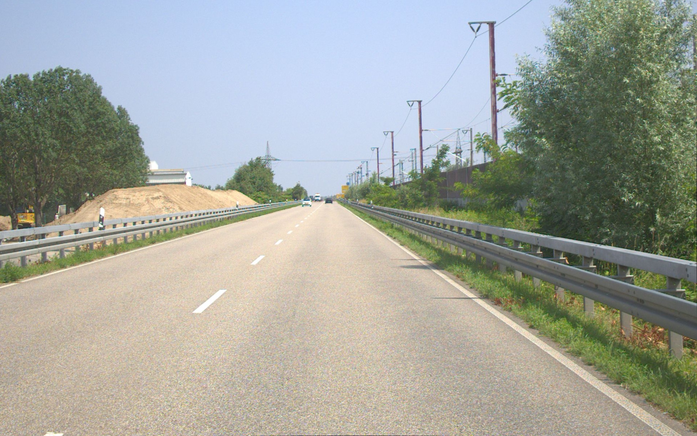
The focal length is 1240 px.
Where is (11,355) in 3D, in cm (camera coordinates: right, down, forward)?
(-315, 132, 1170)

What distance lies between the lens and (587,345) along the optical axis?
11850mm

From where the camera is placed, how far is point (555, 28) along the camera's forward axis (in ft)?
83.0

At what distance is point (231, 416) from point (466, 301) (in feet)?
31.0

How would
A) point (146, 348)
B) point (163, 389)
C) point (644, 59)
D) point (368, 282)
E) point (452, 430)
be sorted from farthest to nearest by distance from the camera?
1. point (644, 59)
2. point (368, 282)
3. point (146, 348)
4. point (163, 389)
5. point (452, 430)

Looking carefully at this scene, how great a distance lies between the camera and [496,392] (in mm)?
9643

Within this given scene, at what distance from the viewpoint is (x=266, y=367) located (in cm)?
1093

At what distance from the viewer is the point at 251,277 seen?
22454 millimetres

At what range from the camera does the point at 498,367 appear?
1100 centimetres

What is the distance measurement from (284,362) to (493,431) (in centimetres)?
356

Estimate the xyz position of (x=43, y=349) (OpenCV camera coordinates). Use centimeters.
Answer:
(-297, 132, 1220)

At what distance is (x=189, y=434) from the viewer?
792 cm

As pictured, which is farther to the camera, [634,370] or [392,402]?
[634,370]

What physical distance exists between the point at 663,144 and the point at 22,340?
14.1 m

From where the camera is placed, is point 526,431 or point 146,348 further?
point 146,348

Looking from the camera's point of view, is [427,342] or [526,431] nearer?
[526,431]

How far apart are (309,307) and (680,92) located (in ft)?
31.6

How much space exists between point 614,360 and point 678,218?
13.2 metres

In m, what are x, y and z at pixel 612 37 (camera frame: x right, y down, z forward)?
(4.94, -3.24, 23.09)

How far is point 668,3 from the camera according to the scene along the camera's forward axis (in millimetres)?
23777

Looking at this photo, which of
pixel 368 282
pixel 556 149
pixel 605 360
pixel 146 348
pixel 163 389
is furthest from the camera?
pixel 556 149

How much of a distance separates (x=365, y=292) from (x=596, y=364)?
26.8ft

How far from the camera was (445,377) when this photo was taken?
10.4 meters
